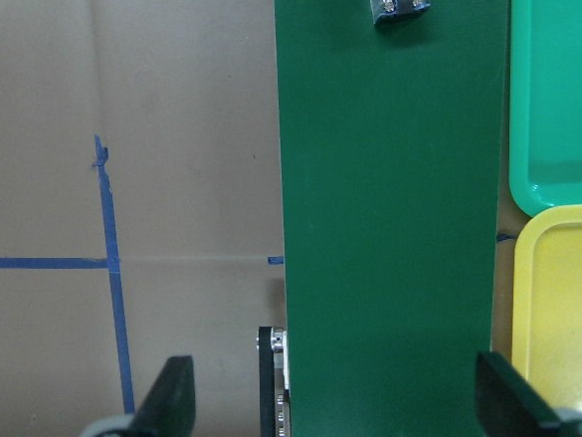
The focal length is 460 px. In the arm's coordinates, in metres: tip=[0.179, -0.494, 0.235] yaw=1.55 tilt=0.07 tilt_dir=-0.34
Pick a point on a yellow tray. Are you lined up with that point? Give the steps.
Yellow tray: at (565, 248)
Spot straight below the gripper: (321, 245)
Error right in the picture ~ 0.208 m
Error up in the picture ~ -0.023 m
Picture right, in the arm's axes = (cos(yaw), sin(yaw)) = (cos(1.55), sin(1.55)) = (0.021, 1.000)
Picture up, in the arm's axes = (-sin(yaw), cos(yaw)) = (-1.000, 0.021)
Move = error right * picture right + error up * picture up = 0.208 * (0.021, 1.000) + (-0.023) * (-1.000, 0.021) = (0.027, 0.208) m
Target = tip + move = (0.179, -0.494) + (0.027, 0.208) = (0.206, -0.286) m
Distance to move = sqrt(0.027**2 + 0.208**2) = 0.210 m
Lined up (within 0.02 m)? 0.210 >= 0.02, so no
